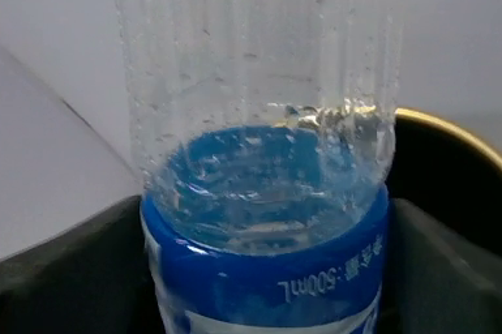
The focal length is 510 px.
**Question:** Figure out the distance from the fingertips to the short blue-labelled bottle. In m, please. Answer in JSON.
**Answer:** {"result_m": 0.029}

